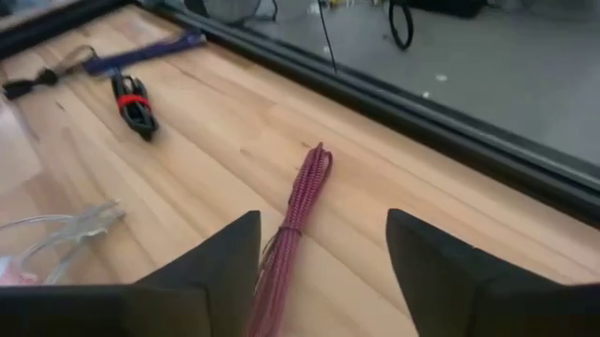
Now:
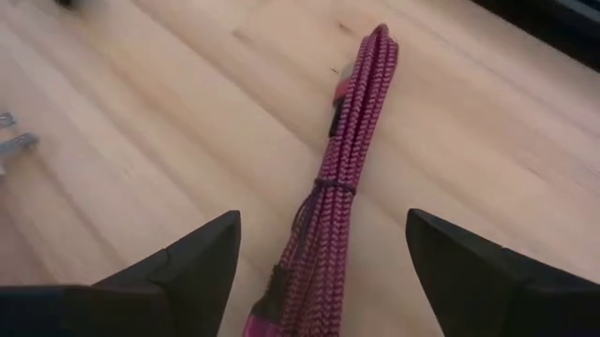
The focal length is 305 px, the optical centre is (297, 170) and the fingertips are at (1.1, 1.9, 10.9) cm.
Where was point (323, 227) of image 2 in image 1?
[280, 251]
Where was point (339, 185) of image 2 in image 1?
[291, 229]
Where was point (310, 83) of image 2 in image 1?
[283, 176]
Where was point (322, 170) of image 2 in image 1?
[283, 222]
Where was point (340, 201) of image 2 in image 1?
[291, 237]
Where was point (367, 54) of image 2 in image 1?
[311, 158]
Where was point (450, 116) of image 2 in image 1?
[367, 191]
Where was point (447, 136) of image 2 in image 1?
[365, 203]
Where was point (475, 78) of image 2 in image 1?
[384, 169]
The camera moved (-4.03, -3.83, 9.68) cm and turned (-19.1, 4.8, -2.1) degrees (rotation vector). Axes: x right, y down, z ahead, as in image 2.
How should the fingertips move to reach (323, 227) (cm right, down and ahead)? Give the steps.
Same point in image 1: (280, 251)
Lens distortion: small
With the camera's turn undone = (280, 251) rotated by (19.1, -4.8, 2.1) degrees = (254, 147)
Parallax in y = 147 - 227 = -80 px
Pixels from centre = 147 - 170 = -23 px
Depth = (focal length * move down - pixels from centre * move ahead) / parallax = (305 * (-3.83) - (-23) * 9.68) / (-80) = (-1168.15 - (-222.64)) / (-80) = -945.51 / (-80) = 11.8 cm
Right of the camera = (x - centre x) * depth / focal length = (323 - 297) * 11.8 / 305 = 1.0 cm
Down from the camera = (y - centre y) * depth / focal length = (227 - 170) * 11.8 / 305 = 2.2 cm
From the fingertips = (right, down, depth) - fingertips = (1.0, 2.2, 11.8) - (1.1, 1.9, 10.9) = (-0.1, 0.3, 0.9) cm
Is that point where the fingertips would close? maybe
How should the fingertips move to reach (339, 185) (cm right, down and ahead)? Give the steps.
Same point in image 1: (291, 229)
Lens distortion: small
With the camera's turn undone = (291, 229) rotated by (19.1, -4.8, 2.1) degrees = (265, 126)
Parallax in x = 265 - 339 = -74 px
Pixels from centre = 265 - 297 = -32 px
Depth = (focal length * move right - pixels from centre * move ahead) / parallax = (305 * (-4.03) - (-32) * 9.68) / (-74) = (-1229.15 - (-309.76)) / (-74) = -919.39 / (-74) = 12.4 cm
Right of the camera = (x - centre x) * depth / focal length = (339 - 297) * 12.4 / 305 = 1.7 cm
Down from the camera = (y - centre y) * depth / focal length = (185 - 170) * 12.4 / 305 = 0.6 cm
From the fingertips = (right, down, depth) - fingertips = (1.7, 0.6, 12.4) - (1.1, 1.9, 10.9) = (0.6, -1.3, 1.5) cm
Is that point where the fingertips would close? no
